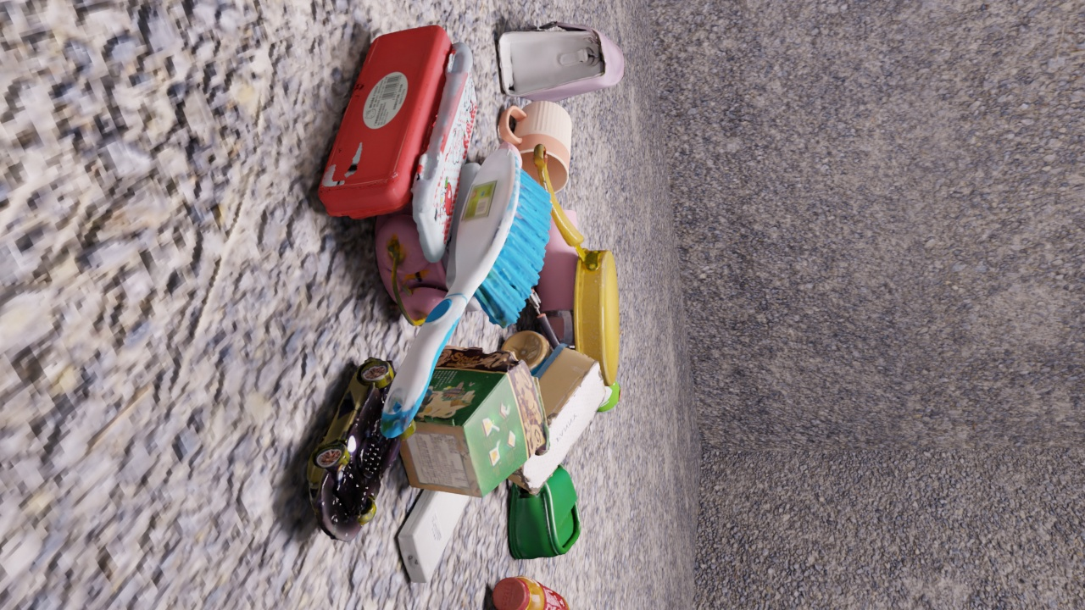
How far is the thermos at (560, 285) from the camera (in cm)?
112.9
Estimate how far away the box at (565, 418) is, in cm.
93.6
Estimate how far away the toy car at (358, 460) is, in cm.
58.7
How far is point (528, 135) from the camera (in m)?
1.014
